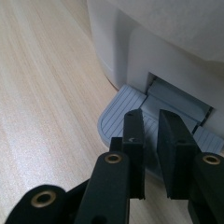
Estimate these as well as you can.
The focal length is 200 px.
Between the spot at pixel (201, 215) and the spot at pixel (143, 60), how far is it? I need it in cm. ~7.3 centimetres
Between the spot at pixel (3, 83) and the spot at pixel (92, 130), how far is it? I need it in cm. ~7.1 centimetres
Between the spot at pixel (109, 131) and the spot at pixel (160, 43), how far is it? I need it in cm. ~4.6 centimetres
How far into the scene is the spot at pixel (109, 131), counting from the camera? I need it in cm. I'd estimate 9.8 centimetres.
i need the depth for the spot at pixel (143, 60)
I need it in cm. Close to 10.2 centimetres.
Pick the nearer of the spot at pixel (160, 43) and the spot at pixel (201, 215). The spot at pixel (201, 215), by the look of it.
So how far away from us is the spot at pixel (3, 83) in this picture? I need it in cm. Roughly 14.6 centimetres from the viewpoint.
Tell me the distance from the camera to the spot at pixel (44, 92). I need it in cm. 14.2 centimetres from the camera.
